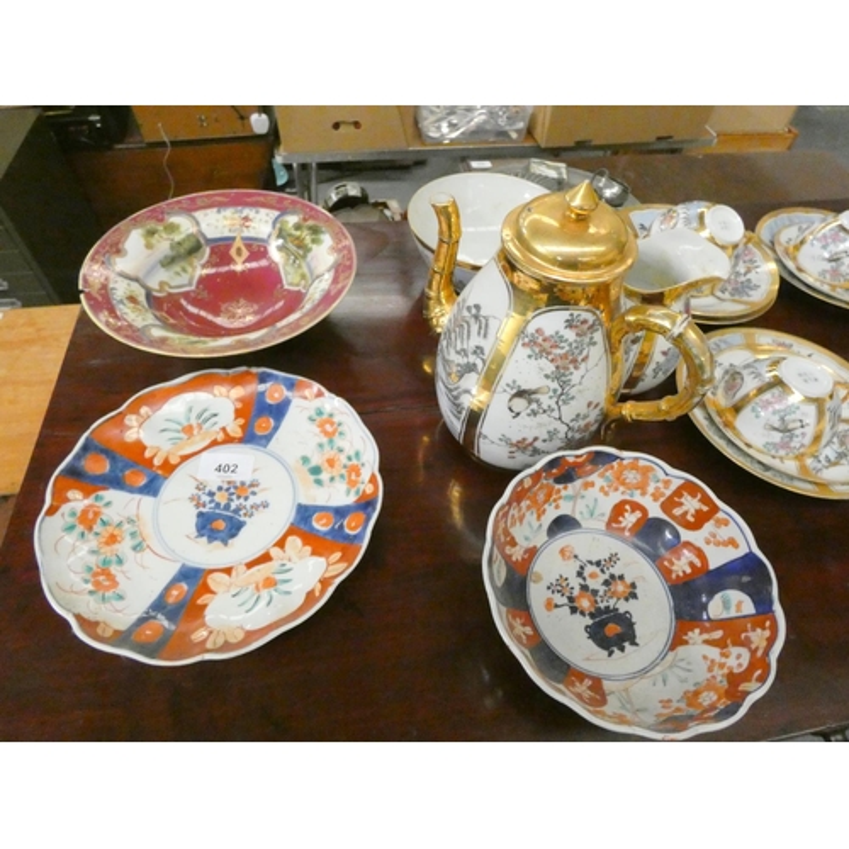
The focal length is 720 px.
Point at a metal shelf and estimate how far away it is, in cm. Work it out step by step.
Pixel: (459, 150)
Opposite edges: (282, 163), (714, 140)
Size in the image = sqrt((714 - 282)^2 + (163 - 140)^2) = 433 px
True size ≈ 69.1 cm
Distance = focal length * true size / size in the image = 720 * 69.1 / 433 = 114.9 cm
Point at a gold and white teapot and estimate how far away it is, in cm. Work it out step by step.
Pixel: (547, 333)
Opposite edges: (534, 462), (557, 194)
Size in the image = sqrt((557 - 534)^2 + (462 - 194)^2) = 269 px
True size ≈ 17.3 cm
Distance = focal length * true size / size in the image = 720 * 17.3 / 269 = 46.3 cm
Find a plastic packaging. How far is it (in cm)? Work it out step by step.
Pixel: (472, 123)
Opposite edges: (418, 124), (528, 119)
Size in the image = sqrt((528 - 418)^2 + (124 - 119)^2) = 110 px
True size ≈ 16.7 cm
Distance = focal length * true size / size in the image = 720 * 16.7 / 110 = 109.3 cm
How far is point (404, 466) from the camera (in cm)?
54.7
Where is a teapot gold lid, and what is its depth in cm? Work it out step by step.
Pixel: (569, 238)
Opposite edges: (501, 231), (635, 243)
Size in the image = sqrt((635 - 501)^2 + (243 - 231)^2) = 135 px
True size ≈ 8.2 cm
Distance = focal length * true size / size in the image = 720 * 8.2 / 135 = 43.7 cm
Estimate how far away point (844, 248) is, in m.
0.660
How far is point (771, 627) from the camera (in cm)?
46.2
